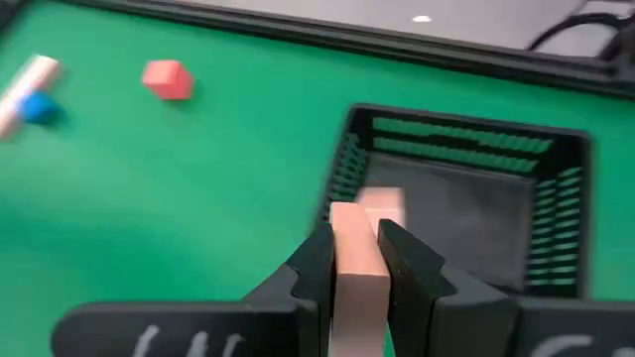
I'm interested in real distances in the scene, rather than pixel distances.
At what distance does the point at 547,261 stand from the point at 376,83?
0.20 m

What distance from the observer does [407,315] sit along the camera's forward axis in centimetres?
6.9

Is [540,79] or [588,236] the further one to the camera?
[540,79]

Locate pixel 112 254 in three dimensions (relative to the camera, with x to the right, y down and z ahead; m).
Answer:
(-0.194, 0.069, 0.299)

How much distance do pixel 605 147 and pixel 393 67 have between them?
6.95 inches

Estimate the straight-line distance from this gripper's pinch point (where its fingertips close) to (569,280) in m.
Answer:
0.15

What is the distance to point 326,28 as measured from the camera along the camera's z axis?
0.32 meters

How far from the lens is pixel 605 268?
207 millimetres

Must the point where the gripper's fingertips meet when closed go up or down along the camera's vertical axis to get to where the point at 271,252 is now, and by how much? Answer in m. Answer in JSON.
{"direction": "down", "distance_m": 0.041}

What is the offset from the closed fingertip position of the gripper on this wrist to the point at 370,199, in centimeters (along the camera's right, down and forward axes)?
(2.4, -0.6, 10.4)

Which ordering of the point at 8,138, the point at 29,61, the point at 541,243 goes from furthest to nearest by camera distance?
the point at 29,61 > the point at 8,138 > the point at 541,243

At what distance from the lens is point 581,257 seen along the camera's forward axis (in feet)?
0.57

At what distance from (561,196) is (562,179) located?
0.01m

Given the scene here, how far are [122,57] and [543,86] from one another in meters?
0.46

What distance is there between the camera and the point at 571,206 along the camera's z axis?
19.1 cm

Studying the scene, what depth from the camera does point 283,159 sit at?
0.29 metres

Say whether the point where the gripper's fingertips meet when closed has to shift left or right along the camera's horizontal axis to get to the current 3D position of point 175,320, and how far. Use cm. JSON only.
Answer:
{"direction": "left", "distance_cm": 2.6}

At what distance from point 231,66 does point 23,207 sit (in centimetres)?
27.5

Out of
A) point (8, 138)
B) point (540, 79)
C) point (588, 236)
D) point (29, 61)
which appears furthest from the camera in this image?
point (29, 61)

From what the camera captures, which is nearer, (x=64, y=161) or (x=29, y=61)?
(x=64, y=161)

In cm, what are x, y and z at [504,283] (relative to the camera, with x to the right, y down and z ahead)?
(12.6, 7.0, 21.6)

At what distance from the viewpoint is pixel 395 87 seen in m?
0.29

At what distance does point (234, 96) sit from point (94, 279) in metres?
0.22

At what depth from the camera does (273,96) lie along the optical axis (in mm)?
323

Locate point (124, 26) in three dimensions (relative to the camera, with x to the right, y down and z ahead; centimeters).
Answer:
(-26.0, -20.7, 42.4)

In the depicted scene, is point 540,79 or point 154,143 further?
point 154,143

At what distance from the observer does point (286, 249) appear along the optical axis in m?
0.26
